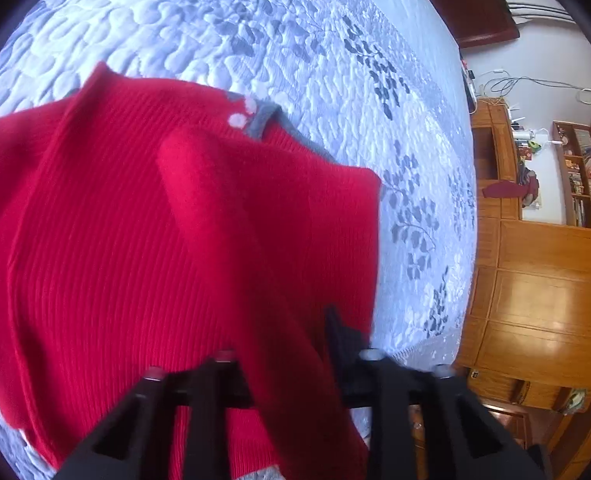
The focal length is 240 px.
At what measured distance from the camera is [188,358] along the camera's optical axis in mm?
107

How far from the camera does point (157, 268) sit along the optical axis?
0.337ft

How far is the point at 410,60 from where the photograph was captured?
0.37 metres

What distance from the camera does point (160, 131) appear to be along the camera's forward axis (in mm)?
103

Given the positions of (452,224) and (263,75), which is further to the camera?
(452,224)

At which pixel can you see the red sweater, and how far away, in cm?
(143,256), 9.8 cm

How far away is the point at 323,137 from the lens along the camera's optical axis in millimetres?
210

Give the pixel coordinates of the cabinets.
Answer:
(539, 295)

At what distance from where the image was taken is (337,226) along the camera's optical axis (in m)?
0.17

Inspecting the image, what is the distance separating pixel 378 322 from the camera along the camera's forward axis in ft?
0.90

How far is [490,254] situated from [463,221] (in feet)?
4.18

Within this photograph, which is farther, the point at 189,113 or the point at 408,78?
the point at 408,78

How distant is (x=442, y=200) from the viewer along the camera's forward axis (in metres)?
0.42

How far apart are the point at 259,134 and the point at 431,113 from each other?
473mm

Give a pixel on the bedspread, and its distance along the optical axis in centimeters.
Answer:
(298,54), 18.8 centimeters

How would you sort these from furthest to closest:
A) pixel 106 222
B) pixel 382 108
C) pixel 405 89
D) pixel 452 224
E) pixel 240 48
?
pixel 452 224, pixel 405 89, pixel 382 108, pixel 240 48, pixel 106 222

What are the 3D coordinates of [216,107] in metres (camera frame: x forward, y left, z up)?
(0.125, 0.049, 0.082)

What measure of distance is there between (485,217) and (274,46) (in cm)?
194.3

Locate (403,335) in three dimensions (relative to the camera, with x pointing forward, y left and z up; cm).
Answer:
(32.3, -16.8, -14.7)

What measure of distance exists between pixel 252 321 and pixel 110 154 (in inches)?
4.15
